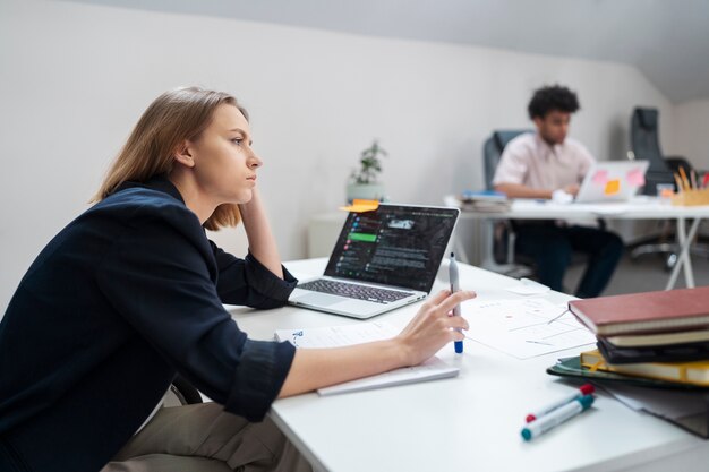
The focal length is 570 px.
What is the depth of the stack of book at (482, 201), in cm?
278.5
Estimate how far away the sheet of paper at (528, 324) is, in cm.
116.2
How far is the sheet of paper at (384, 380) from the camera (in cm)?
107.0
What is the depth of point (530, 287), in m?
1.499
